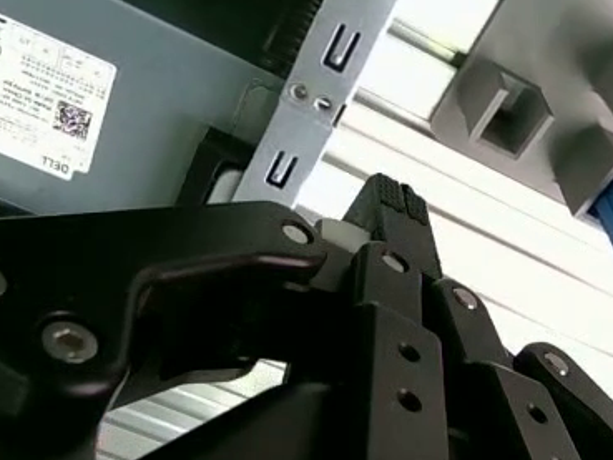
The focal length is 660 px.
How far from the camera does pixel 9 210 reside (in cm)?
21.6

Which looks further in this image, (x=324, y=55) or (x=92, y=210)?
(x=92, y=210)

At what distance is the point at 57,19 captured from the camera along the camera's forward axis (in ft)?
0.60

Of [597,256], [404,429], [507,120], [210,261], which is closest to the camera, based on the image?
[404,429]

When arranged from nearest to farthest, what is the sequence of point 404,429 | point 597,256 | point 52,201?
1. point 404,429
2. point 52,201
3. point 597,256

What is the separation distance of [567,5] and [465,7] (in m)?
0.05

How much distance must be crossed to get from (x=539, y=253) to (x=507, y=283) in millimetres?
28

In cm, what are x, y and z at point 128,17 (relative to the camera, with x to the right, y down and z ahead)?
(-4.7, -5.7, 18.2)

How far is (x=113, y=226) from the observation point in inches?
3.75

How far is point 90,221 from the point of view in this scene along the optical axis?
9.4 centimetres

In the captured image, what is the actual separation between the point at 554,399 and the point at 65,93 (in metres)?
0.16

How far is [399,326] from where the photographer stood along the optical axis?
0.10 m

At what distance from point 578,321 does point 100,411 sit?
393 millimetres

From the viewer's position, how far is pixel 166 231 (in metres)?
0.10

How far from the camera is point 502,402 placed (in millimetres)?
91

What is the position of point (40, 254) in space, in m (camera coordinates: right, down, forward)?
(-0.033, 0.003, 0.084)

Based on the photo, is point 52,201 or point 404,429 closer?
point 404,429

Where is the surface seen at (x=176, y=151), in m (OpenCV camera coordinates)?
(-0.038, -0.023, 0.200)

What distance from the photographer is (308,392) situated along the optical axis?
8.9cm

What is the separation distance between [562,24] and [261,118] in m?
0.20

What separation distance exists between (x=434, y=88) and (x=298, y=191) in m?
0.18

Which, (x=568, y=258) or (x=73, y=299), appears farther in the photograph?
(x=568, y=258)

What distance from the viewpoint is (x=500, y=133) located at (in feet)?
1.04
